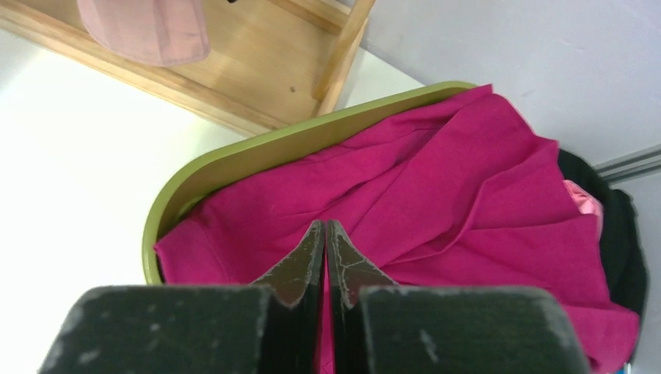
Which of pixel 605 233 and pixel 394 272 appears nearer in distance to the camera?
pixel 394 272

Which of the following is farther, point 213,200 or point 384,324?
point 213,200

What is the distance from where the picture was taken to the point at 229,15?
481 mm

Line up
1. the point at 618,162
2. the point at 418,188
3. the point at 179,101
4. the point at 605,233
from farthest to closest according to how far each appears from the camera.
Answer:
the point at 618,162 → the point at 605,233 → the point at 179,101 → the point at 418,188

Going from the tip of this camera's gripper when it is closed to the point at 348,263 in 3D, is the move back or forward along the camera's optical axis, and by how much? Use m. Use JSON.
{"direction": "back", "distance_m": 0.056}

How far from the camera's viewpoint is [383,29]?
51.2 cm

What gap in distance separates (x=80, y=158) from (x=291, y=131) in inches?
10.39

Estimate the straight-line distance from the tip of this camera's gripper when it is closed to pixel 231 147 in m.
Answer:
0.141

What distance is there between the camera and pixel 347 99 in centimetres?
50.8

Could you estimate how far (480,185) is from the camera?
33.5 centimetres

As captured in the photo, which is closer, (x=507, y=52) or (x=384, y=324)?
(x=384, y=324)

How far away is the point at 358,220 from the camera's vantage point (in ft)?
1.014

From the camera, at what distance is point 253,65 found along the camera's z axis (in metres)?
0.470

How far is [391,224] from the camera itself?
0.311 meters

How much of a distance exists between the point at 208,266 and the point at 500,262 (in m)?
0.270

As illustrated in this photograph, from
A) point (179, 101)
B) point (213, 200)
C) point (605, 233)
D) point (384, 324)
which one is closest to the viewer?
point (384, 324)

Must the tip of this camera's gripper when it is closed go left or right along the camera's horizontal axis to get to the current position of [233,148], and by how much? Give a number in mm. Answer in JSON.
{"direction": "left", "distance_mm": 72}

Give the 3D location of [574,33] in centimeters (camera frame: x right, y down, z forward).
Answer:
(30.5, -19.3, 41.4)

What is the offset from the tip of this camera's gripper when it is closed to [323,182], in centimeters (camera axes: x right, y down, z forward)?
(-0.3, -2.2, 17.5)

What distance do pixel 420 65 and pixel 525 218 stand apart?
309 mm

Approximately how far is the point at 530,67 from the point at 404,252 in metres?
0.361

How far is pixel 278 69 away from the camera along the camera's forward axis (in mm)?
480

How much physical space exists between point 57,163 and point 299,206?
27.7cm

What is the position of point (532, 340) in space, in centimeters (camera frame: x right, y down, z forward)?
(1.9, 1.4, 3.1)

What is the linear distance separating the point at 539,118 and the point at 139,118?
23.16 inches

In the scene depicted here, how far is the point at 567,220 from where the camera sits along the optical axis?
32.5 cm

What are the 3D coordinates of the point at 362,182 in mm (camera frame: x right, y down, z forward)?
(34, -6, 336)
